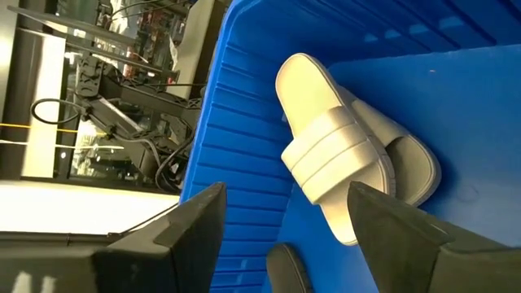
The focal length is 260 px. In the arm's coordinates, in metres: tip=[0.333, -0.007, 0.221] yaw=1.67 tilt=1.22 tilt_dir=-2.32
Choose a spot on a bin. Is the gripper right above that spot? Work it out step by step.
Bin: pixel (422, 56)
Going straight down, the gripper lands: right of the picture
Error right in the picture ≈ -0.039 m
Error up in the picture ≈ 0.207 m
Picture right, in the arm's axes = (cos(yaw), sin(yaw)) = (cos(1.67), sin(1.67)) = (-0.099, 0.995)
Picture up, in the arm's axes = (-sin(yaw), cos(yaw)) = (-0.995, -0.099)
Move = error right * picture right + error up * picture up = -0.039 * (-0.099, 0.995) + 0.207 * (-0.995, -0.099) = (-0.202, -0.059) m
Goal = tip + move = (0.333, -0.007) + (-0.202, -0.059) = (0.131, -0.066) m
Length of the move = sqrt((-0.202)^2 + (-0.059)^2) = 0.210 m
Lined up (within 0.02 m)? 0.210 >= 0.02, so no
